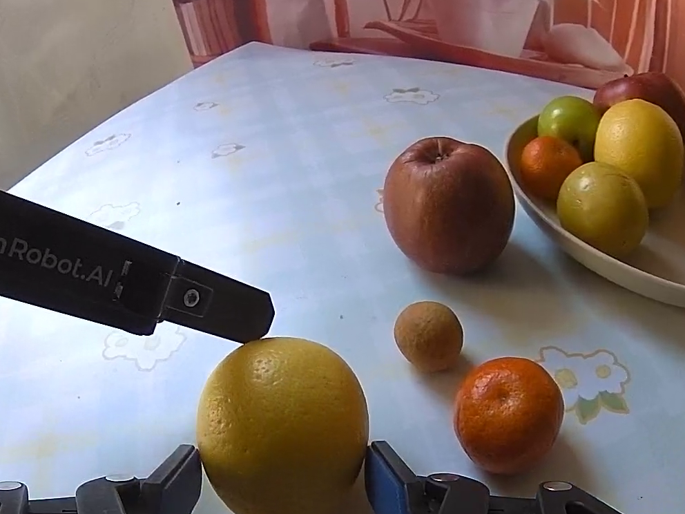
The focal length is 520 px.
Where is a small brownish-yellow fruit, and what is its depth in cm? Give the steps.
Pixel: (427, 328)
Endpoints: (413, 303), (445, 368)
Size in pixels = √((445 - 413)² + (368 - 303)²) = 72 px
Actual size ≈ 2.8 cm
Depth = focal length × actual size / size in pixels = 520 × 2.8 / 72 = 20.2 cm
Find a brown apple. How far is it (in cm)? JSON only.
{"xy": [446, 191], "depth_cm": 20.6}
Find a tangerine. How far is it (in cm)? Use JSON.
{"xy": [507, 410], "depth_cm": 15.1}
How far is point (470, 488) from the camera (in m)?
0.09
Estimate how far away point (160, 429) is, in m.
0.21
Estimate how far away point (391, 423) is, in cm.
19.2
